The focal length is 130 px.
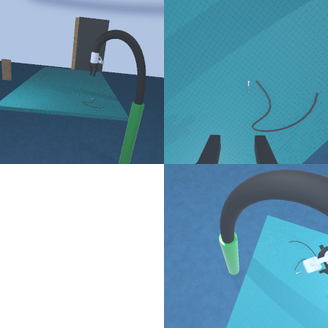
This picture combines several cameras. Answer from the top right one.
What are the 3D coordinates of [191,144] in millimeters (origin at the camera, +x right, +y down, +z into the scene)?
(-139, 159, 310)

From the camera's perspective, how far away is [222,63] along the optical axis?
28.0cm

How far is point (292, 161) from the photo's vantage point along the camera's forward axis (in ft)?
1.100

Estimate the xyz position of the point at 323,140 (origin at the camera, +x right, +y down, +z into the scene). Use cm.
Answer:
(18.9, 14.5, 32.8)

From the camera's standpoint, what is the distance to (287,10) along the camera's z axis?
0.888ft

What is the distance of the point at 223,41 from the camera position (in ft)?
0.893

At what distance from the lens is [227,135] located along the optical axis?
31.1 cm

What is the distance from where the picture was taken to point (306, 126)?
319mm

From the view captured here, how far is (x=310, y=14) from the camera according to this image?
27.5 cm

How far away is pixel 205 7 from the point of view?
0.260m

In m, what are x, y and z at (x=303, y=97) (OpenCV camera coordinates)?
(0.128, 0.036, 0.305)

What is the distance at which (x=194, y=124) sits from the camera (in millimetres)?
301
